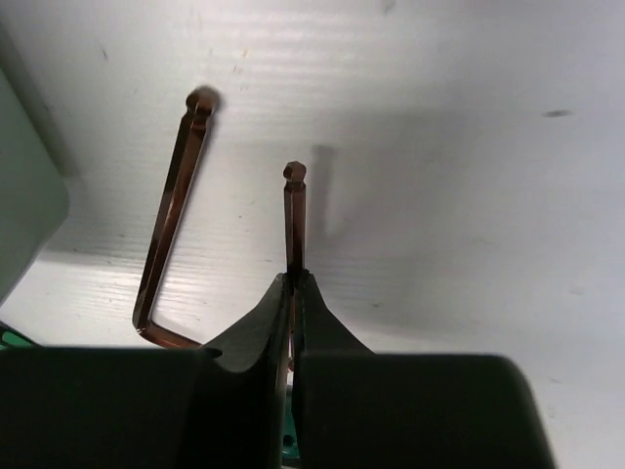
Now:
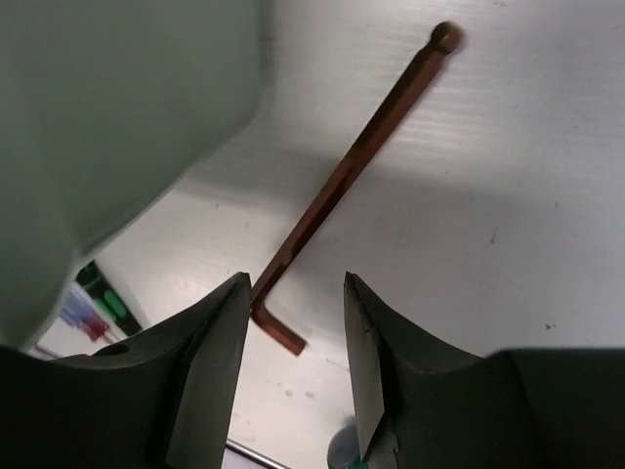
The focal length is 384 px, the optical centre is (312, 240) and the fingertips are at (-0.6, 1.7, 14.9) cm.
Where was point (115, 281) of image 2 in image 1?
[19, 327]
